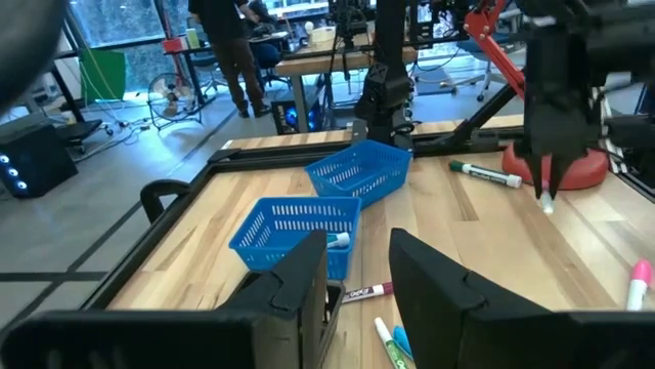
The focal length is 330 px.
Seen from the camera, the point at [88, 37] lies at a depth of 4.3 meters.
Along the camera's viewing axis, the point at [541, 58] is 0.4 meters out.
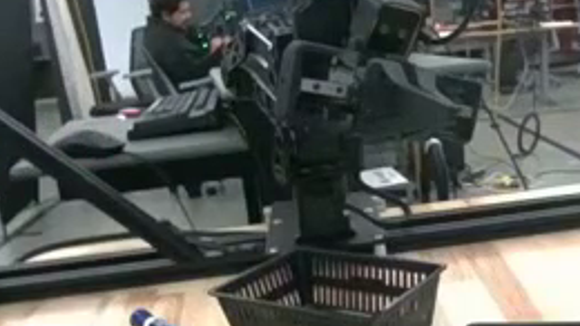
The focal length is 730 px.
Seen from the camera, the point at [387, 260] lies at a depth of 0.6 meters.
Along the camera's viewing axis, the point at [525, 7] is 4.1 meters out.
